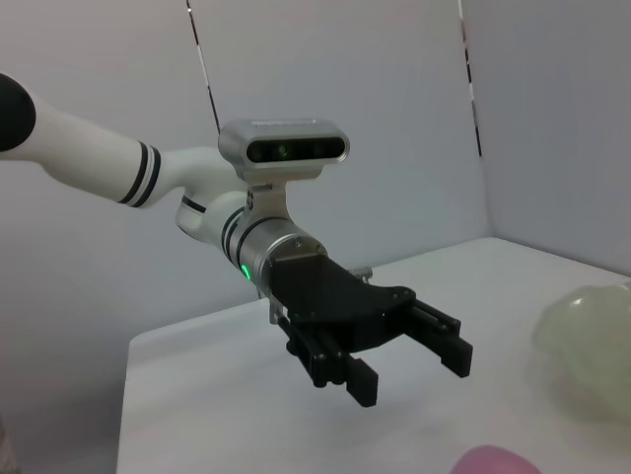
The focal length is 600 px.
How far does pixel (320, 213) lie from the point of view of this shot?
approx. 93.0 cm

How far does pixel (610, 250) lie from the point of view of this shot?
approx. 75.5 cm

How far does pixel (368, 222) lie from the point of view of this shot?
approx. 95.6 cm

How far does pixel (109, 330) lie from the point of view of this shot?
approx. 87.7 cm

